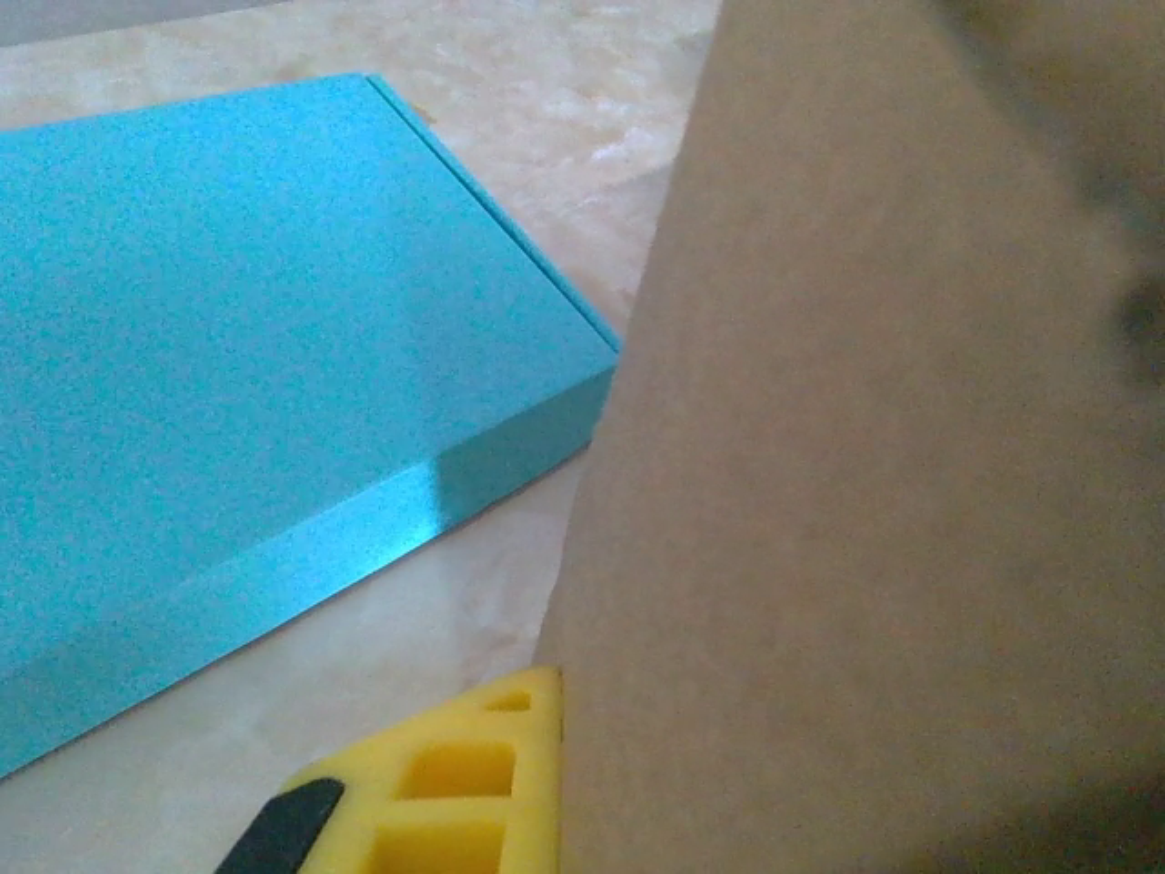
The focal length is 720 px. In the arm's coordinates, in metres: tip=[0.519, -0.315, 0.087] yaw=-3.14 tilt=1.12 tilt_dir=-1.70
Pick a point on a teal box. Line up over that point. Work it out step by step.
Teal box: at (288, 350)
Spot straight below the gripper: (519, 768)
Gap right in the image ≈ -0.057 m
Gap up in the image ≈ 0.080 m
Image right, in the arm's axes = (cos(yaw), sin(yaw)) = (cos(-3.14), sin(-3.14)) = (-1.000, -0.002)
Image up, in the arm's axes = (-sin(yaw), cos(yaw)) = (0.002, -1.000)
Move = gap right × image right + gap up × image up = -0.057 × (-1.000, -0.002) + 0.080 × (0.002, -1.000) = (0.057, -0.080) m
Target = tip + move = (0.519, -0.315) + (0.057, -0.080) = (0.576, -0.395) m
Length of the move = √(0.057² + (-0.080)²) = 0.098 m
Lined up already (within 0.02 m)? 0.098 ≥ 0.02, so no
